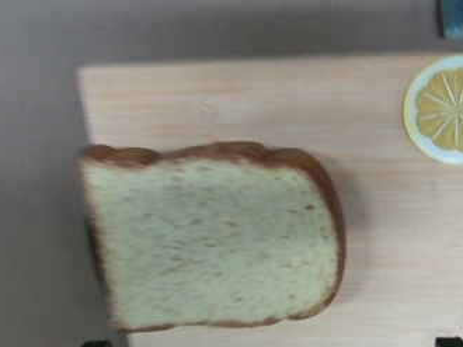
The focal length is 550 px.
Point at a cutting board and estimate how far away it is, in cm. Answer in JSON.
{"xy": [435, 229], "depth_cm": 30.8}
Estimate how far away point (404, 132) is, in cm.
29.2
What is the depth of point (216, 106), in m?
0.30
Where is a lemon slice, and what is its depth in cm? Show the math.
Position in the image: (459, 107)
Endpoints: (460, 55), (460, 163)
Size in the image = 163 − 55 = 108 px
True size ≈ 5.7 cm
Depth = focal length × true size / size in the image = 550 × 5.7 / 108 = 29.0 cm
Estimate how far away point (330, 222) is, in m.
0.29
